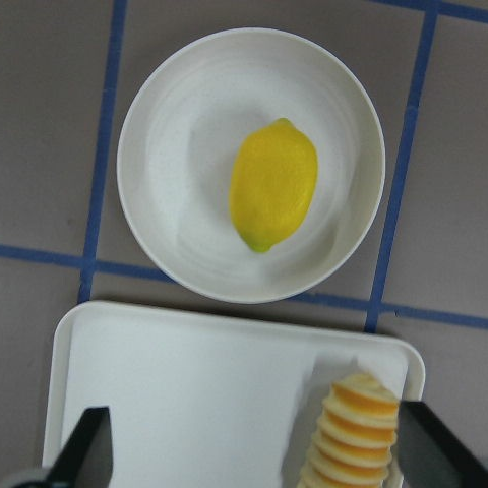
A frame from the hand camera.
> How far is the bowl located at (x=236, y=80) from my fingertips?
26.8 centimeters.
